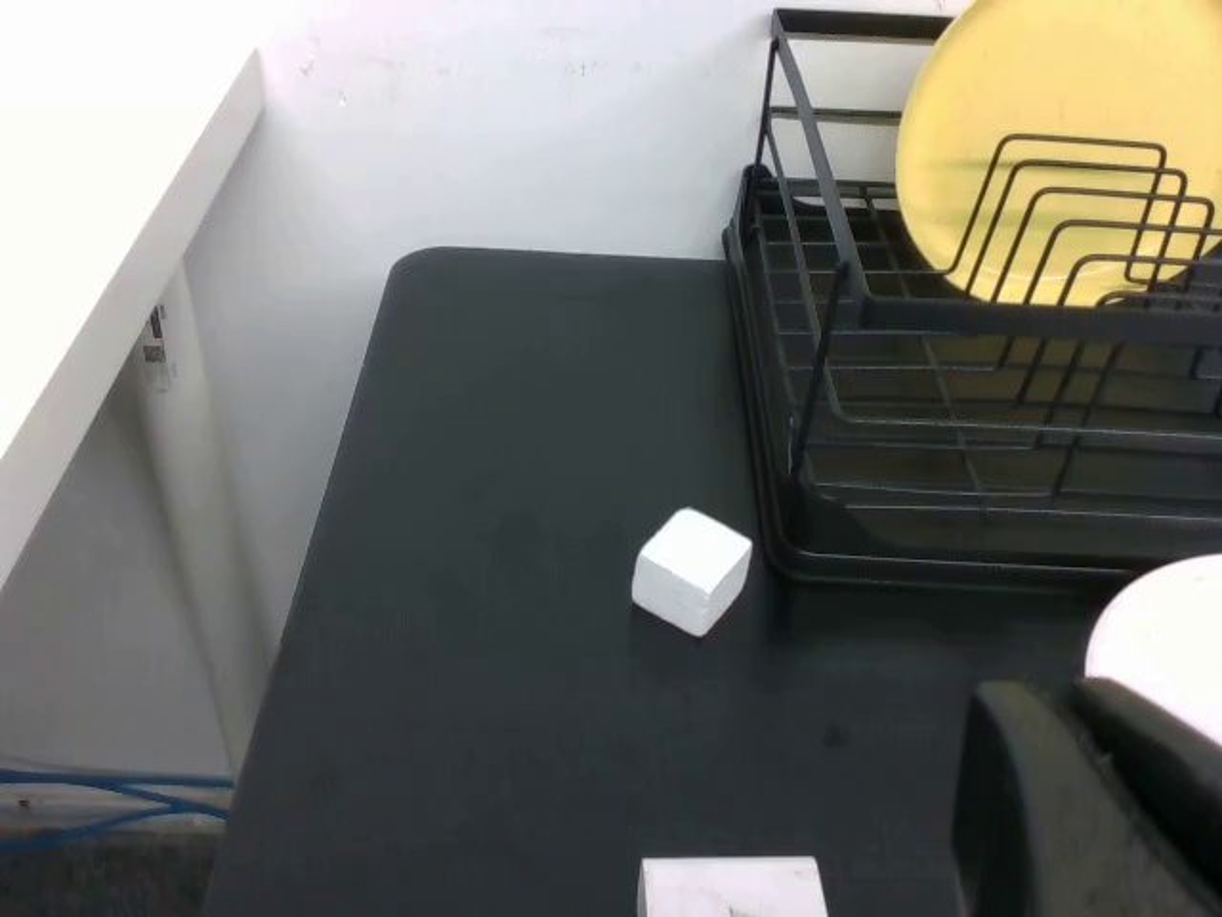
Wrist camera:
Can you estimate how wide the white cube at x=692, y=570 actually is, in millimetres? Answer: 45 mm, roughly.
